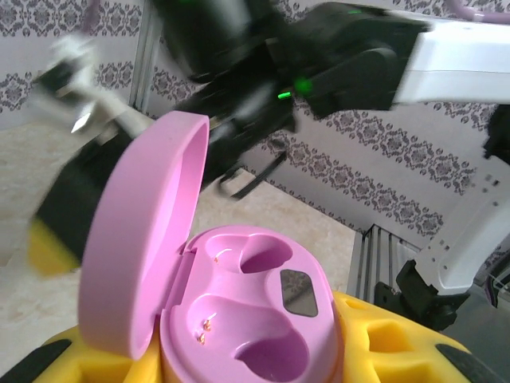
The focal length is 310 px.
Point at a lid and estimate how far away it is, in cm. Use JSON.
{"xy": [139, 233], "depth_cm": 4.8}
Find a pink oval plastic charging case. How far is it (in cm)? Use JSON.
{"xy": [240, 298], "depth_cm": 7.1}
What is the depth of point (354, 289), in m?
0.601
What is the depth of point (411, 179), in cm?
72.0
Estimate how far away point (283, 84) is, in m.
0.212
